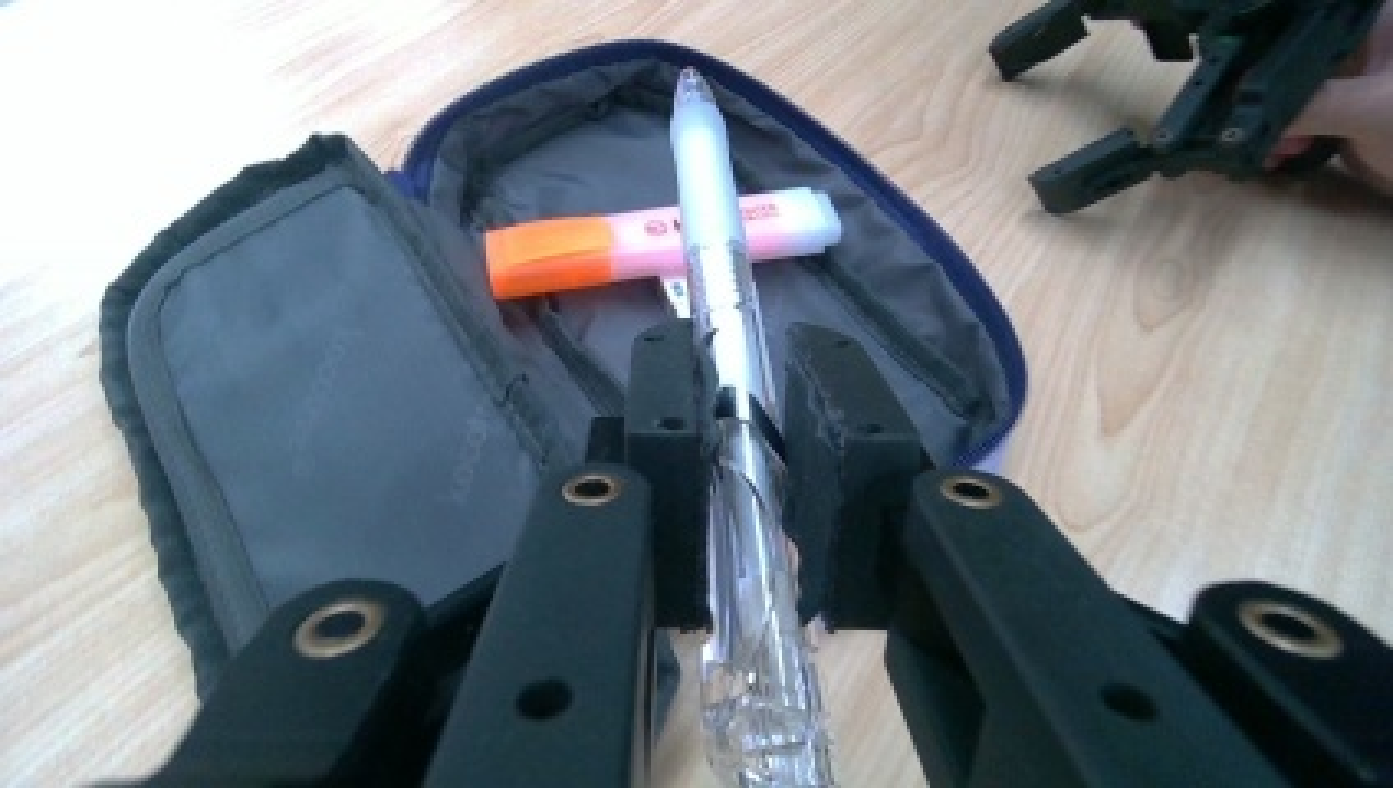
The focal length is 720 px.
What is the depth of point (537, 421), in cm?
19.4
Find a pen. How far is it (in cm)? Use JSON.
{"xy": [760, 694], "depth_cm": 8.8}
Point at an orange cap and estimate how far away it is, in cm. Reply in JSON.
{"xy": [543, 254], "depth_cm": 23.2}
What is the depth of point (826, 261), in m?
0.259
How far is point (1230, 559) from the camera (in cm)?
22.3
